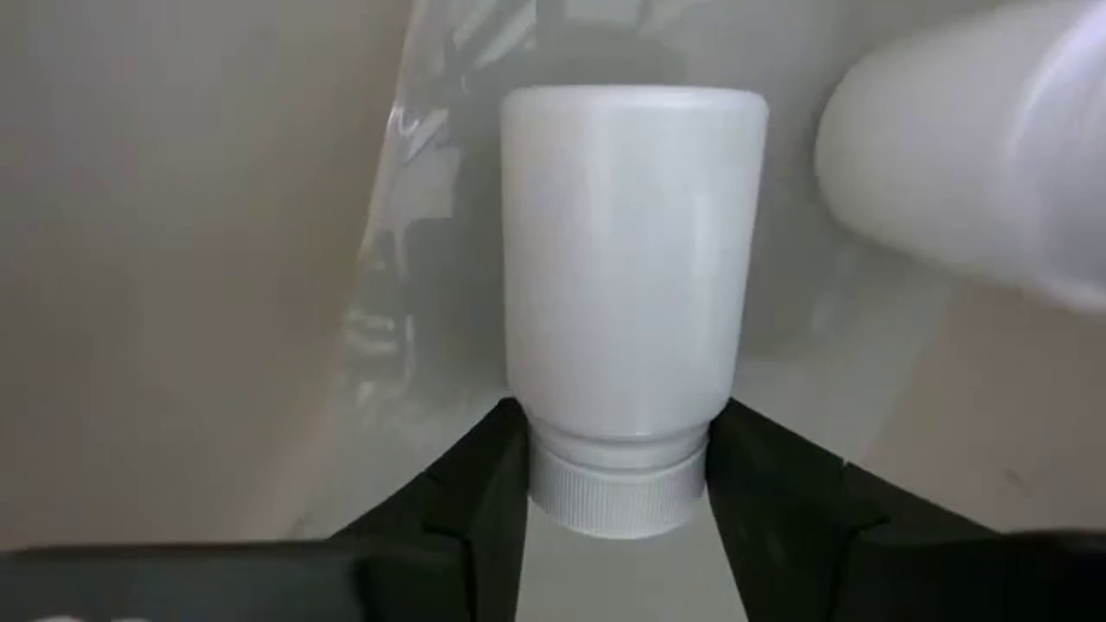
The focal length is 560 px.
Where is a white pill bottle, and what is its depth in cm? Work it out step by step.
Location: (631, 260)
Edge pixels: (635, 87), (635, 538)
Span in the image = 538 - 87 = 451 px
True span ~ 6.9 cm
Distance = focal length * true span / span in the image = 560 * 6.9 / 451 = 8.6 cm
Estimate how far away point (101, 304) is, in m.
0.12
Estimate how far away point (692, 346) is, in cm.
8.4
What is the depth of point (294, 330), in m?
0.12
